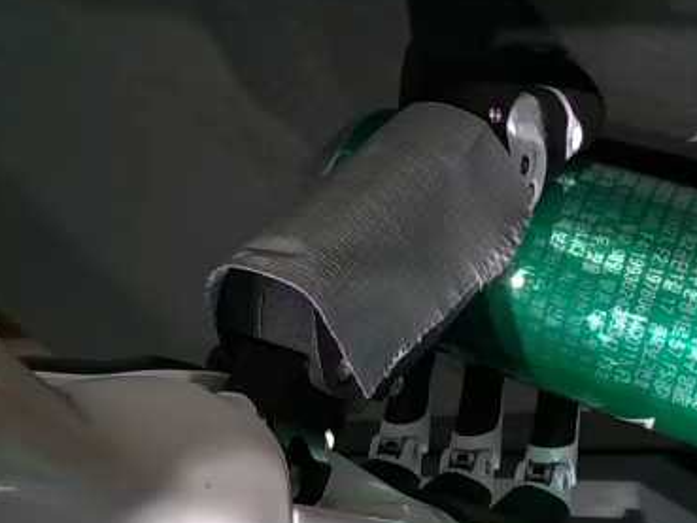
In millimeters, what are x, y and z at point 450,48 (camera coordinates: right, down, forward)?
(23, -47, 164)

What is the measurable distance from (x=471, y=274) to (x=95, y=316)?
9.28 inches

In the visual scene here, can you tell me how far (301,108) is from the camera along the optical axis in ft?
0.646

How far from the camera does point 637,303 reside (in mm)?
135

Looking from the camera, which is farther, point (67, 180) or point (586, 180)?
point (67, 180)

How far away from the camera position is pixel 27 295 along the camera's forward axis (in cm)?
33.5

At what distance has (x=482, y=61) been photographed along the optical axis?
0.163m

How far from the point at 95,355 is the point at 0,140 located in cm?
11.6

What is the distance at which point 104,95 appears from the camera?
22.9cm

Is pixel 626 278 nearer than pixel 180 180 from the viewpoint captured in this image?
Yes

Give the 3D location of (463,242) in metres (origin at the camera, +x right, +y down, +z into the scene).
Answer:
(0.019, -0.003, 0.122)

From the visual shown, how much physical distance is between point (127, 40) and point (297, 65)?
5.2 cm

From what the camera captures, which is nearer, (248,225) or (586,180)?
(586,180)

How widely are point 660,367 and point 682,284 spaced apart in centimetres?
1.7

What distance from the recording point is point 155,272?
28.1 centimetres

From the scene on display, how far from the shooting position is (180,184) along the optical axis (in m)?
0.240

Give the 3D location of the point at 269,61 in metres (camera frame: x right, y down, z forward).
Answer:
(-0.019, -0.050, 0.191)

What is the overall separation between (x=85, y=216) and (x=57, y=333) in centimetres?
9.3

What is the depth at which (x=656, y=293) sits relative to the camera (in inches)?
5.27

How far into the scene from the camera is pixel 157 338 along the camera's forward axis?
1.029ft

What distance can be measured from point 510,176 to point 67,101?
0.527 ft
